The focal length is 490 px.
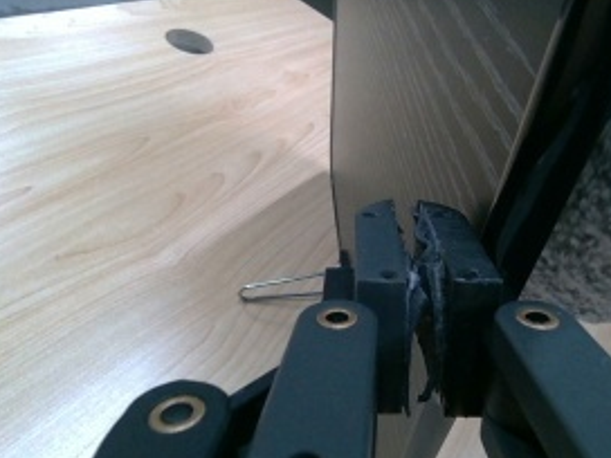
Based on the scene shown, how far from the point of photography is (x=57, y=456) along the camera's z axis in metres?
0.234

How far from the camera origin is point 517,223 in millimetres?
81

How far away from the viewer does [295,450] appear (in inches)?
2.03

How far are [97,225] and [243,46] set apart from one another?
1.031 feet

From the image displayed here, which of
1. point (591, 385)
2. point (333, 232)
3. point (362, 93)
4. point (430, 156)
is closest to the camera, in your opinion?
point (591, 385)

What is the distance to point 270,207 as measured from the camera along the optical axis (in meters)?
0.392

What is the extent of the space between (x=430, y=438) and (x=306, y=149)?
35.3 cm

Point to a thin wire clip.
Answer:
(281,290)

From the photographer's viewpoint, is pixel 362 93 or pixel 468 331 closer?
pixel 468 331

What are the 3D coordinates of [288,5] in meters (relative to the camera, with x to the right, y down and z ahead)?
(-0.021, -0.309, 0.683)

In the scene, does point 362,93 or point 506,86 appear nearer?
point 506,86

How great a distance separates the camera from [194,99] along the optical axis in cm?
46.0

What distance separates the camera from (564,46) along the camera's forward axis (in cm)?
6.1

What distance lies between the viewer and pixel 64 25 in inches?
18.90

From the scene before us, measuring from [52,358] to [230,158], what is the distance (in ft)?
0.690

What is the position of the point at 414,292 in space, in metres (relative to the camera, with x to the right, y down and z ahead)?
(0.021, 0.012, 0.089)

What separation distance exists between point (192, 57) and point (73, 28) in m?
0.107

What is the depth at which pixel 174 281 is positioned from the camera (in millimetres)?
318
